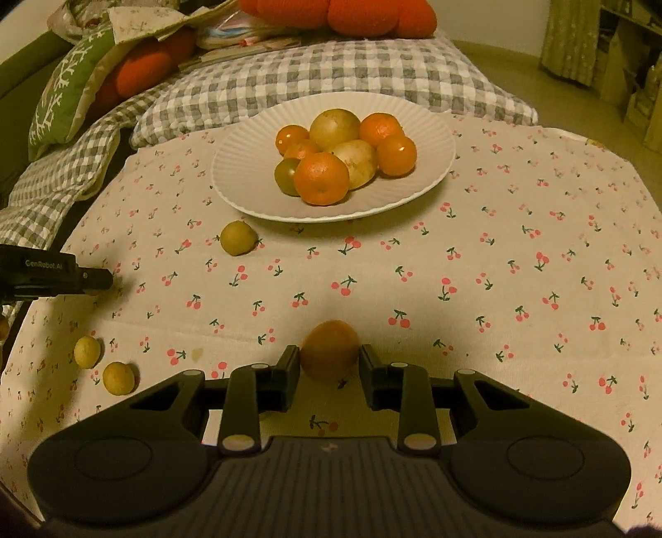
How far is the white plate from where the picture was taken?
Options: 26.8 cm | 96.8 cm | 183.8 cm | 51.0 cm
-> 26.8 cm
How far is the orange fruit at pixel <320, 176> from where the picture was taken?
Options: 19.8 cm | 37.6 cm | 71.6 cm | 136.1 cm
-> 19.8 cm
How far is the green fruit at pixel <240, 238> from where the picture was taken?
Options: 42.1 cm | 23.2 cm
-> 23.2 cm
Teleop here, how wide is the green fruit at pixel <240, 238> so I can set the jaws?
Options: 5.6 cm | 0.7 cm | 1.4 cm | 2.8 cm
-> 2.8 cm
